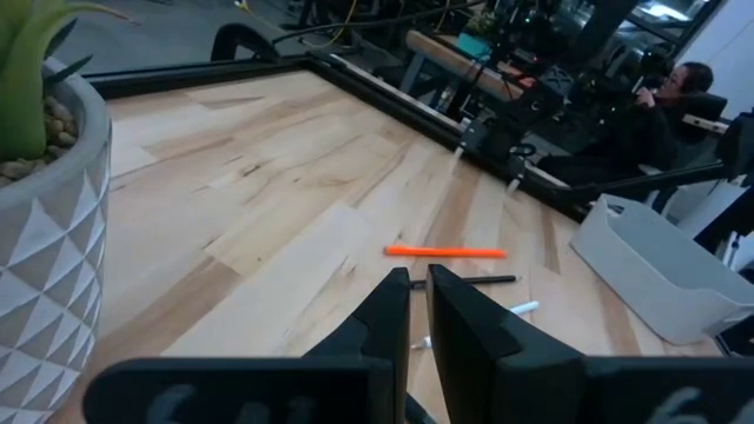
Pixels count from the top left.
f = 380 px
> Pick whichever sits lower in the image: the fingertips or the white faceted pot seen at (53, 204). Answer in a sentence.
In the image, the fingertips appear lower than the white faceted pot seen at (53, 204).
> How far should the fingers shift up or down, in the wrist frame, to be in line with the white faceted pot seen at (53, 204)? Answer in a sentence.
You need 0.9 inches up.
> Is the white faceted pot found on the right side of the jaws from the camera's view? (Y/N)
N
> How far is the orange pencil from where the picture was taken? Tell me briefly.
Somewhere near 13.9 inches.
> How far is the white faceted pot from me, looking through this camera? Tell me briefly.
Roughly 4.0 inches.
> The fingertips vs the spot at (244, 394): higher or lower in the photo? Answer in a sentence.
In the photo, the fingertips appear higher than the spot at (244, 394).
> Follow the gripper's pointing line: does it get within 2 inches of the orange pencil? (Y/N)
N
